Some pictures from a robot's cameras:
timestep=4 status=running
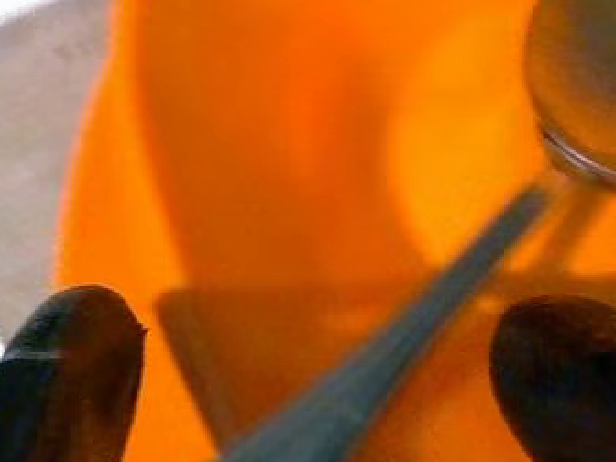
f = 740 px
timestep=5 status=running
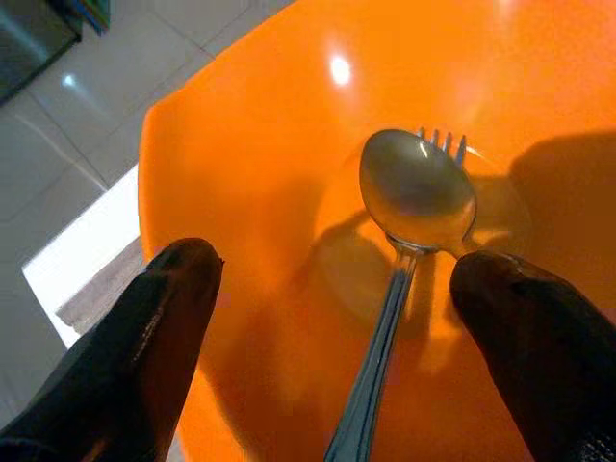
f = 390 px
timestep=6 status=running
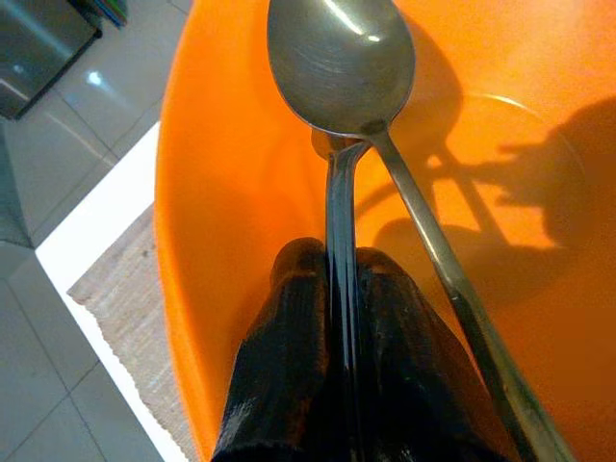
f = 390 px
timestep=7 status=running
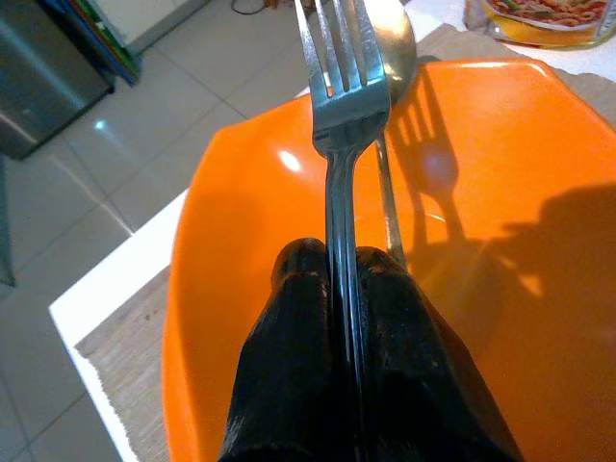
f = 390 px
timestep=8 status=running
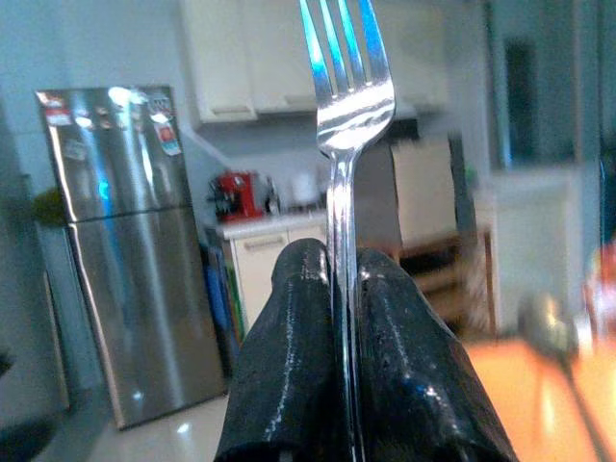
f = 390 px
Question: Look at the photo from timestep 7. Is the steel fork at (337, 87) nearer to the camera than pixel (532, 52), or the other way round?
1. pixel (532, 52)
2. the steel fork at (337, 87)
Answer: 2

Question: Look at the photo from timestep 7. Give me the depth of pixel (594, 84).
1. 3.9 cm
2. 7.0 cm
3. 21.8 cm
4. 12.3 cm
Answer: 3

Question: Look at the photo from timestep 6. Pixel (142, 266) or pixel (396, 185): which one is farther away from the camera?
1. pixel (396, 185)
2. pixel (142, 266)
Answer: 2

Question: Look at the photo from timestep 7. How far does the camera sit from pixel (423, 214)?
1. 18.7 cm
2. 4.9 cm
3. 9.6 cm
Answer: 1

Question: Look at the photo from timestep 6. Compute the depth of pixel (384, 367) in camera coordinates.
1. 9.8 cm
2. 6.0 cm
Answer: 2

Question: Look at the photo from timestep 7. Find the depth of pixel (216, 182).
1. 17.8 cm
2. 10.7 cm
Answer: 1

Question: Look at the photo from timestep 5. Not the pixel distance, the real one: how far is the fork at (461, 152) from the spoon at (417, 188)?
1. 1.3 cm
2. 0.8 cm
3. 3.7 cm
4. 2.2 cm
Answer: 3

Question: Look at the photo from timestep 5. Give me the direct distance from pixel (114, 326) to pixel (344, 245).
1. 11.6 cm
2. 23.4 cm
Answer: 1

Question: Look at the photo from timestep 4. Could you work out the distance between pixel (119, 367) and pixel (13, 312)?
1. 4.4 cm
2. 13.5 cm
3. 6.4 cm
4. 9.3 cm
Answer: 4

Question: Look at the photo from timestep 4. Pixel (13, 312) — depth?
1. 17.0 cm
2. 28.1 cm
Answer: 1

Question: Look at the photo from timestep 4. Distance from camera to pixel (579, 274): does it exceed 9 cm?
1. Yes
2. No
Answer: 1

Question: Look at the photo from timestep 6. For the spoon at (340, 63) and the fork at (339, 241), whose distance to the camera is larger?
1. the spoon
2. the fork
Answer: 1

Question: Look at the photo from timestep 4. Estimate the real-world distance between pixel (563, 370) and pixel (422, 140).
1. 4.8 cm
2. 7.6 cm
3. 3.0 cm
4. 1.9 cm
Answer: 2

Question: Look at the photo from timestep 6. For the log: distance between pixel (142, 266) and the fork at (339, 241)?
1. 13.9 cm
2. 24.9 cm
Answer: 1

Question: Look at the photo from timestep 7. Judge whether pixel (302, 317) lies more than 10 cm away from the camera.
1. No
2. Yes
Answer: 1

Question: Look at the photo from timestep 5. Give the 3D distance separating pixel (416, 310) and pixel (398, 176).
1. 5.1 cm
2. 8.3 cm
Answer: 1

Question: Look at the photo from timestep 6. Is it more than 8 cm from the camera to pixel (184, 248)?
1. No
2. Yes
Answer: 2

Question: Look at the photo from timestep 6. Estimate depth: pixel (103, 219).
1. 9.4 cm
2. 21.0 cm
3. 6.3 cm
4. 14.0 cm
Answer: 2

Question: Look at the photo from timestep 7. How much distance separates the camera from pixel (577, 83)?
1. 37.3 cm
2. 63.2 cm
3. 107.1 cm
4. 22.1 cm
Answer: 4

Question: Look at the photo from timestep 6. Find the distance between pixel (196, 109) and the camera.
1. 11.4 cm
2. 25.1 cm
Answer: 1

